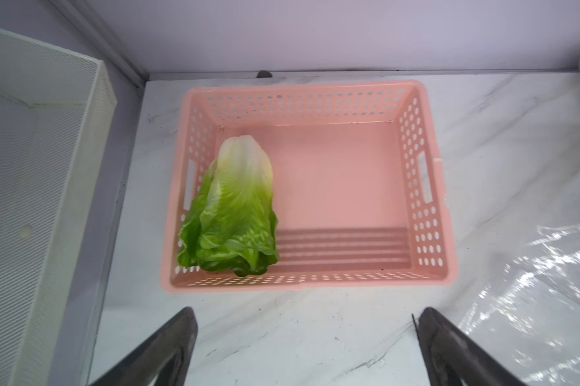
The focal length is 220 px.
[INFO] side offset from the jaws to the pink basket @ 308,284: left by 0.4 cm
[INFO] forward distance from fingertips along the gripper's axis to the pink basket: 11.6 cm
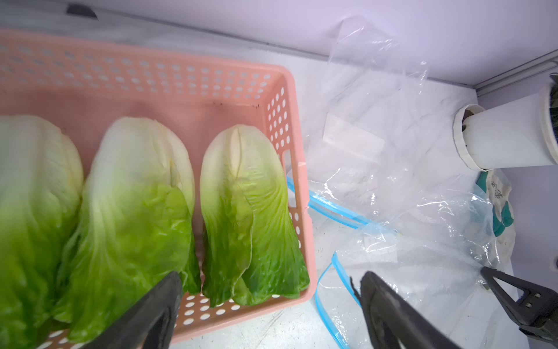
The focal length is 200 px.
[INFO] side offset from the jaws to the basket @ 180,71: left by 10.6 cm
[INFO] forward distance from fingertips along the gripper's axis to the basket @ 180,71: 18.2 cm
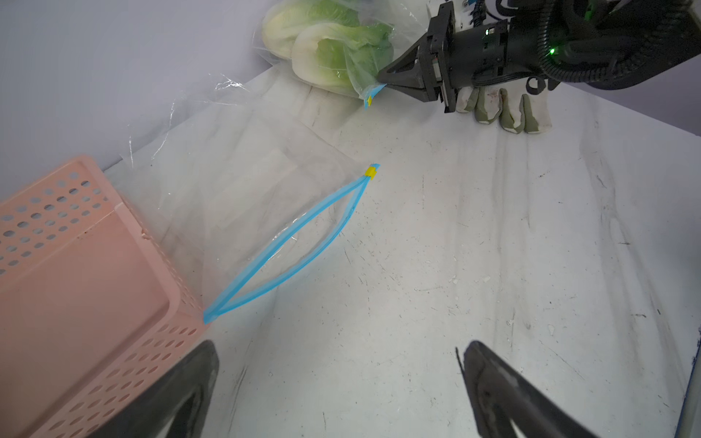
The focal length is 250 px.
[INFO] side offset from the jaws to the basket @ 76,284: left by 34.0 cm
[INFO] forward distance from fingertips along the gripper's axis to the basket @ 76,284: 17.8 cm
